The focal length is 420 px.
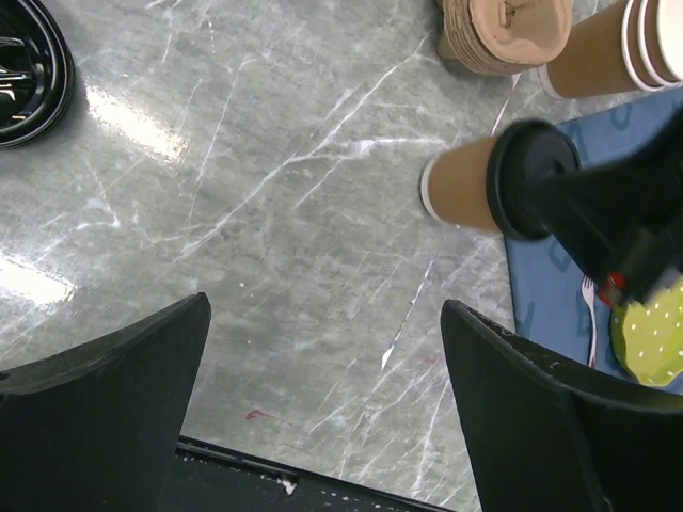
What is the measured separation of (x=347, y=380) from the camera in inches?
14.17

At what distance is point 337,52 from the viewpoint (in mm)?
326

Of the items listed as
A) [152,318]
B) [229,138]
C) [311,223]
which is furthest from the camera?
[311,223]

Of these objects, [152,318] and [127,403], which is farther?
[152,318]

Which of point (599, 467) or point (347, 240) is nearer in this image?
point (599, 467)

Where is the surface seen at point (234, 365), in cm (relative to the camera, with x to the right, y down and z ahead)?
(-8.0, 8.1, 31.5)

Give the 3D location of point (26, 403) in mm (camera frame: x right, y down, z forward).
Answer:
(-49, 23, 64)

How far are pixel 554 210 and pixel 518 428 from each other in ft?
0.651

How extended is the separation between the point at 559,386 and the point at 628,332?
1.804ft

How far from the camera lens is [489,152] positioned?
29.2cm

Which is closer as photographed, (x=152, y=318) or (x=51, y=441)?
(x=51, y=441)

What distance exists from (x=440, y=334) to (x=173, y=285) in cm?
24.5

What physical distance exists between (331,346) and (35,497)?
0.285 meters

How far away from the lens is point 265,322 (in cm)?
32.2

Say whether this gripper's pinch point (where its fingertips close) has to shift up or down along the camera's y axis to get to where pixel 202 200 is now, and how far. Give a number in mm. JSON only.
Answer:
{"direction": "up", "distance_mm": 59}

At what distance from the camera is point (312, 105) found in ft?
1.053

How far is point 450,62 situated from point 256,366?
31.2 cm

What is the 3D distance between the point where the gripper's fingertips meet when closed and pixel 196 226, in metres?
0.177

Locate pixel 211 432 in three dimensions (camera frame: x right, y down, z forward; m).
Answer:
(-0.097, 0.131, 0.313)

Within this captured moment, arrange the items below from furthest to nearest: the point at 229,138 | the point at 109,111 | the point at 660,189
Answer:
the point at 229,138, the point at 109,111, the point at 660,189

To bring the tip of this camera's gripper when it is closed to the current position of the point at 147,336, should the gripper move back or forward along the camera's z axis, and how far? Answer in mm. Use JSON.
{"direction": "back", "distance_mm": 45}

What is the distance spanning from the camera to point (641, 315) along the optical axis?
53.2cm

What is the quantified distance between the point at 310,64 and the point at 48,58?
0.557 feet

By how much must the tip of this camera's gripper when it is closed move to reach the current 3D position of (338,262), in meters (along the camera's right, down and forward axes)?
(0.005, -0.014, 0.195)

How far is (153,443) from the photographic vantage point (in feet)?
0.353

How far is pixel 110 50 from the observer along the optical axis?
0.259 m

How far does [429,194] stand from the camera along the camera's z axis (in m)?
0.360
